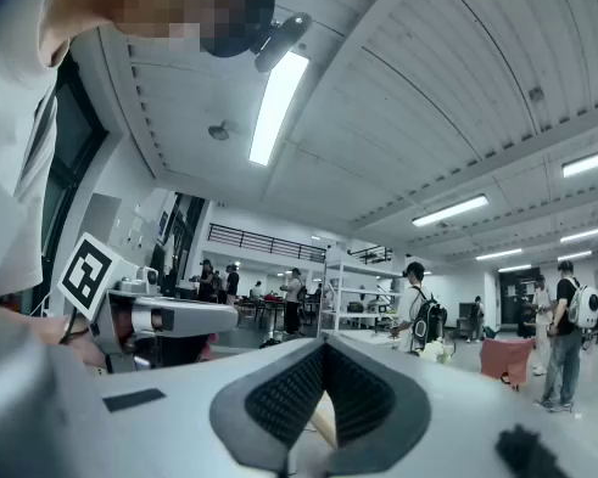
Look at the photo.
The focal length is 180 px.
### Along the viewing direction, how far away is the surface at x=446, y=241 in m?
3.55 metres

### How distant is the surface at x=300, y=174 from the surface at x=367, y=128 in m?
1.24 metres

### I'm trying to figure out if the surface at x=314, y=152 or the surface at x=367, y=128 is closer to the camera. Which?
The surface at x=367, y=128

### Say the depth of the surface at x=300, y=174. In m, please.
2.71 metres

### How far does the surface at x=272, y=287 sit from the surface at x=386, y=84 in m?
5.34 metres

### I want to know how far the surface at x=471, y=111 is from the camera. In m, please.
1.07 metres

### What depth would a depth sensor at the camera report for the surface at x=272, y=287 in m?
5.47 metres

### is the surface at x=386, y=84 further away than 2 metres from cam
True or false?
False

